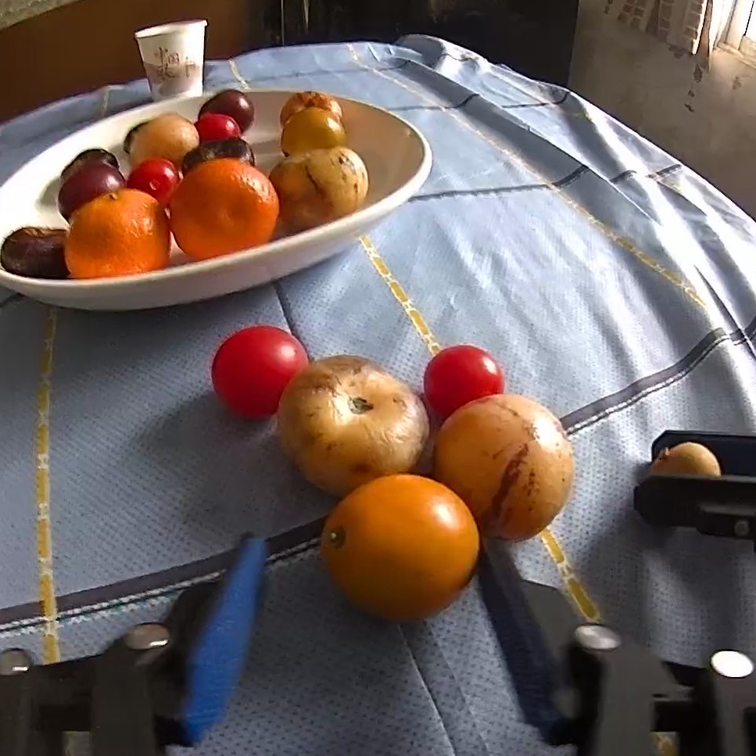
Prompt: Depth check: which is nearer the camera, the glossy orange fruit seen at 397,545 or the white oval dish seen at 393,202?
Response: The glossy orange fruit.

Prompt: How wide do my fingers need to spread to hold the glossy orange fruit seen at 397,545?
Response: About 3.6cm.

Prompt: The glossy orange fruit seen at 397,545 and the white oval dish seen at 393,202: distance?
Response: About 14.3cm.

